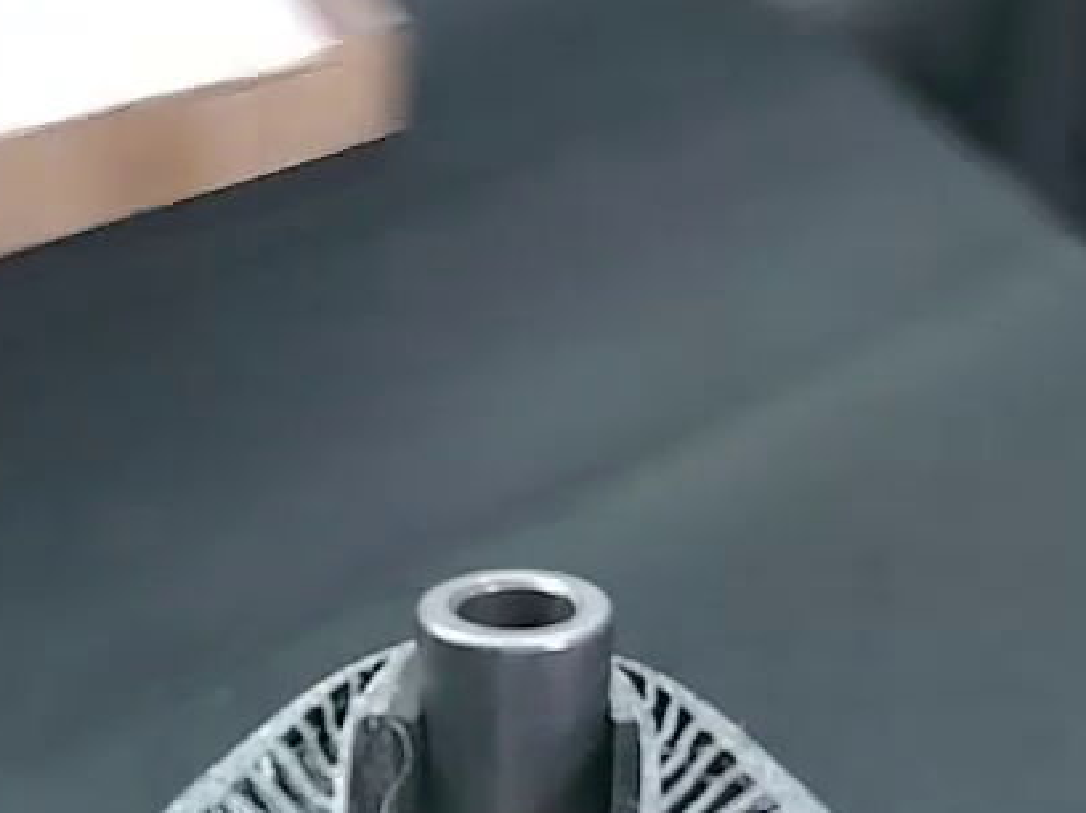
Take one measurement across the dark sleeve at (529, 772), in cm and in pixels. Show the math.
Real size ≈ 2.0 cm
Opposite edges: (416, 771), (610, 774)
Size in pixels = √((610 − 416)² + (774 − 771)²) = 194 px
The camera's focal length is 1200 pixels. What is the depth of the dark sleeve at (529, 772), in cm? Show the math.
Distance = focal length × real size ÷ size in pixels = 1200 × 2.0 ÷ 194 = 12.4 cm
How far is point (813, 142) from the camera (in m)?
0.547
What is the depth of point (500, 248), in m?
0.489
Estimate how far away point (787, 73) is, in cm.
57.5
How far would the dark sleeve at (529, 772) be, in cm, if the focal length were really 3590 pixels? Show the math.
Distance = focal length × real size ÷ size in pixels = 3590 × 2.0 ÷ 194 = 37.0 cm
